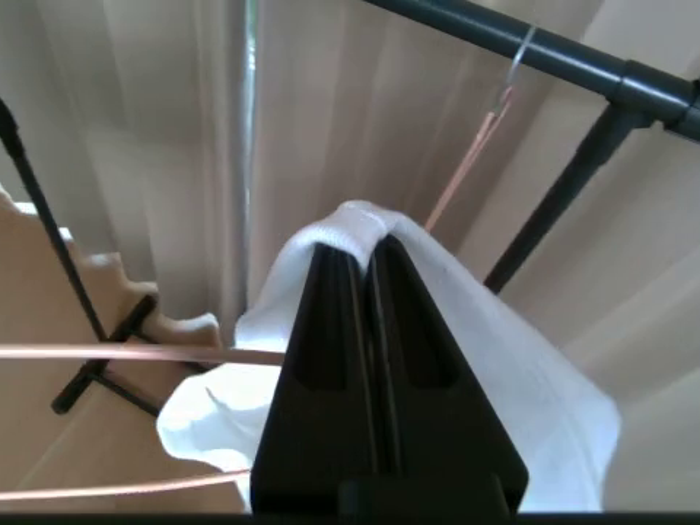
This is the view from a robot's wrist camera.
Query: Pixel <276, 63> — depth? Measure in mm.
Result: About 614 mm from the camera.
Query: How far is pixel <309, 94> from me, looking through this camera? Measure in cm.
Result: About 63.6 cm from the camera.
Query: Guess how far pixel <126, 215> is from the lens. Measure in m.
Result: 1.040 m.
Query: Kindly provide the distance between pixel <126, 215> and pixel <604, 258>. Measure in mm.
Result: I'd say 952 mm.
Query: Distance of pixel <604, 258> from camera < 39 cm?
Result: nope
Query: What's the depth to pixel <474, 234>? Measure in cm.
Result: Somewhere near 74.8 cm.
